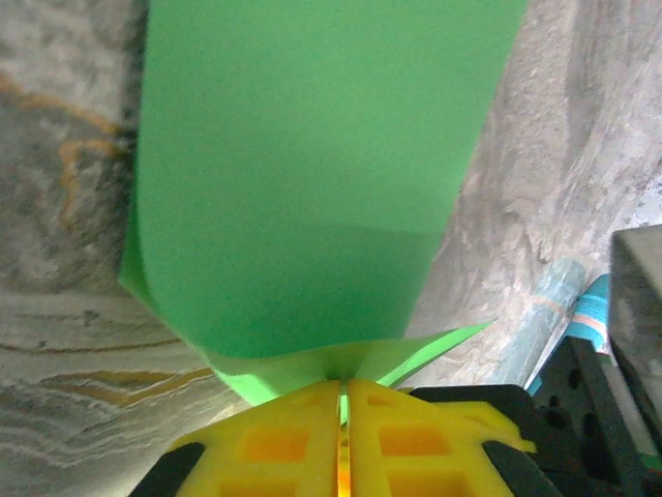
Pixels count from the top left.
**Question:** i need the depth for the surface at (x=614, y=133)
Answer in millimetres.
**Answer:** Maybe 271 mm.

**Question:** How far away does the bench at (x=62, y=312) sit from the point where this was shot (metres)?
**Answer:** Its depth is about 0.058 m.

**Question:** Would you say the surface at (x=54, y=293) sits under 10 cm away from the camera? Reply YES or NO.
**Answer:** YES

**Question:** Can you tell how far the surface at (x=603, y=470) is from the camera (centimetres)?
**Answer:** The camera is 10.7 cm from the surface at (x=603, y=470).

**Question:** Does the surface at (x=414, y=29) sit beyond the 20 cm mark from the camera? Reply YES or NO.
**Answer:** NO

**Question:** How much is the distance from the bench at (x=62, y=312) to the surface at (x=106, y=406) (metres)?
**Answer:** roughly 0.021 m

